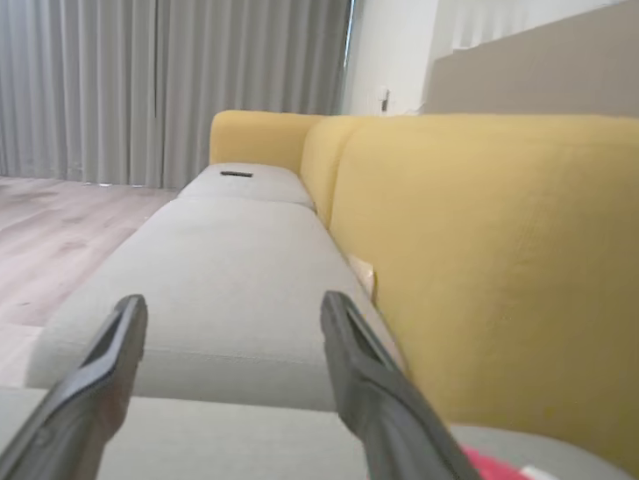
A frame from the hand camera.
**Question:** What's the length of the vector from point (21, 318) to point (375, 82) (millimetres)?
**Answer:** 2127

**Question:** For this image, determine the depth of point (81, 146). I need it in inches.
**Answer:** 136.8

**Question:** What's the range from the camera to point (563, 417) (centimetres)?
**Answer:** 56.2

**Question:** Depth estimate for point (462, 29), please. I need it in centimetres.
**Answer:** 172.0

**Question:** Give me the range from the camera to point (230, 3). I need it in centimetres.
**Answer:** 338.6

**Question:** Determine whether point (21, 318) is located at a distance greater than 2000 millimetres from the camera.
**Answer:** no

